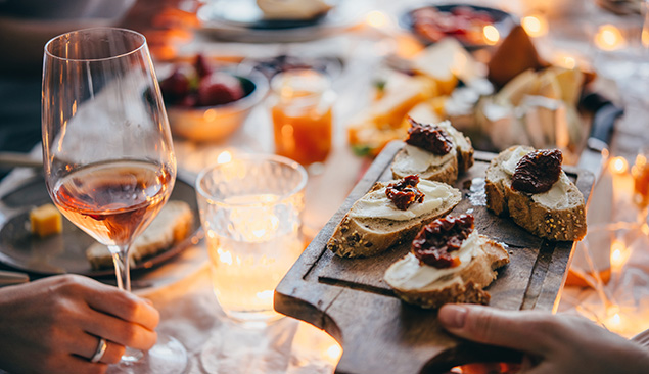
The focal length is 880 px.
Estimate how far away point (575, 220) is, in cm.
50.6
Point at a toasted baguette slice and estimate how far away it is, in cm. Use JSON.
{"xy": [384, 228], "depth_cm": 50.5}
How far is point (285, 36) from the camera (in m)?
1.035
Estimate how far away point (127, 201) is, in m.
0.524
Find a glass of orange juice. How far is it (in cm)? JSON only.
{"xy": [303, 114], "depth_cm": 77.9}
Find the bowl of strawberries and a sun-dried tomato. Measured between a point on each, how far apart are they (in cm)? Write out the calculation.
Bowl of strawberries: pixel (210, 98), depth ≈ 81.4 cm
Sun-dried tomato: pixel (442, 240), depth ≈ 48.0 cm
Difference in the image plane ≈ 20.3 cm
Depth difference = 81.4 - 48.0 = 33.4 cm
Straight-line distance = √(difference in the image plane² + depth difference²) = √(20.3² + 33.4²) = 39.1 cm
